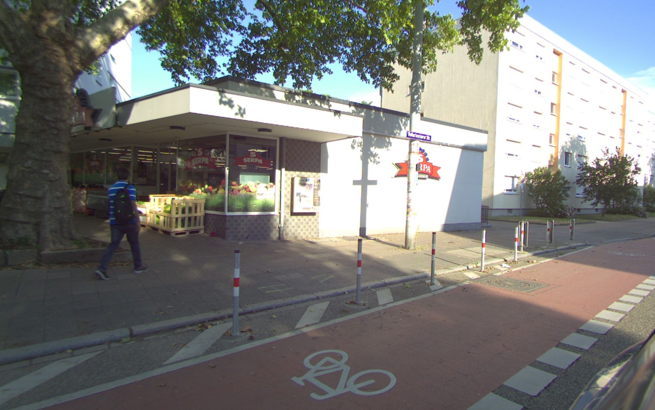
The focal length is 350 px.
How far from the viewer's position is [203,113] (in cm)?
746

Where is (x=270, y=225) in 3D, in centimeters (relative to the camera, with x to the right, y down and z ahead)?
(-168, 58, 1036)

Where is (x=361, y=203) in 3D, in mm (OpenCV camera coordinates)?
(1170, -42, 12303)

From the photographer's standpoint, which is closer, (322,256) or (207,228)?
(322,256)

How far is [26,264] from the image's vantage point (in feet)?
19.2

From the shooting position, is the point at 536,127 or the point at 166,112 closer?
the point at 166,112

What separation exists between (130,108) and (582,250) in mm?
13962

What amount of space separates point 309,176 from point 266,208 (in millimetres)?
1700

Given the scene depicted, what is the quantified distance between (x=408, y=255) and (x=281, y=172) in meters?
4.29

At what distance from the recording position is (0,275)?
17.3ft

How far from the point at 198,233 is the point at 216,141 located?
3.40 meters

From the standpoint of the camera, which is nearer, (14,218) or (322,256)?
(14,218)

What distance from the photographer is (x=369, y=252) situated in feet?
29.8

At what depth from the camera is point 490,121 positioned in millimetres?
26796

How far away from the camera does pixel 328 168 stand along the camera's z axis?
11.4m

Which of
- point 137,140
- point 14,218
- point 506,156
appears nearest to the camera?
point 14,218

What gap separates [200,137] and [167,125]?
2.01 metres

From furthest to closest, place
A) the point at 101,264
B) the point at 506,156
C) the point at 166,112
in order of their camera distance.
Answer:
1. the point at 506,156
2. the point at 166,112
3. the point at 101,264

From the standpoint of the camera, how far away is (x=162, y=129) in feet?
31.7

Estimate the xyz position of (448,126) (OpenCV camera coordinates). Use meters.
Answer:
(4.99, -3.11, 14.55)

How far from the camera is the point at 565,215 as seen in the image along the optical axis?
91.1 ft

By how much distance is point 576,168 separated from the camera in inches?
1364

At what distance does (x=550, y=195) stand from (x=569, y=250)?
61.2 ft
